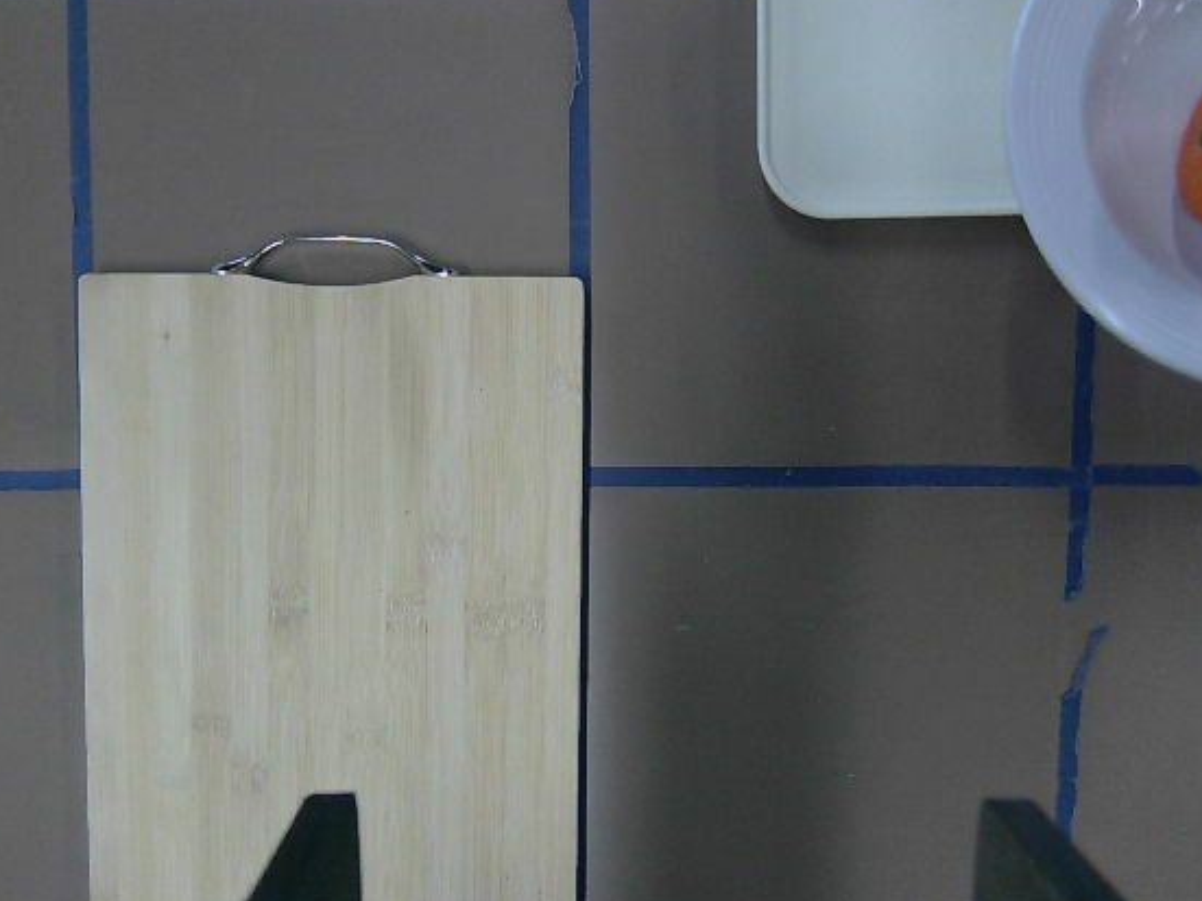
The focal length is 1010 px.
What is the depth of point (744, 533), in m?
0.491
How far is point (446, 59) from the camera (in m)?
0.481
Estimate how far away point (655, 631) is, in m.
0.496
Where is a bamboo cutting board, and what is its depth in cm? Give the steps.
Location: (332, 603)
Opposite edges: (84, 616), (579, 619)
Size in pixels = √((579 − 84)² + (619 − 616)²) = 495 px
Physical size ≈ 24.3 cm
Distance = focal length × physical size / size in pixels = 1010 × 24.3 / 495 = 49.6 cm
